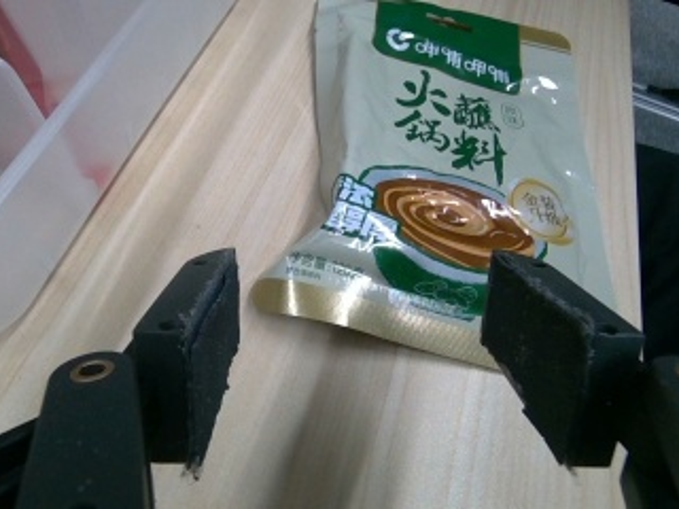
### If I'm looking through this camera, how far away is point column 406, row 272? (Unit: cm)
14.6 cm.

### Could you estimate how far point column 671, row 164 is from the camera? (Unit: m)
0.321 m.

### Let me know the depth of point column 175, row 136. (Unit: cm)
17.7 cm.

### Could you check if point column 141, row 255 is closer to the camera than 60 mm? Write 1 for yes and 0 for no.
0

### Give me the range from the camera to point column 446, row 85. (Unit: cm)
20.6 cm.

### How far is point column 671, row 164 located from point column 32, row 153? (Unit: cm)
37.1 cm.

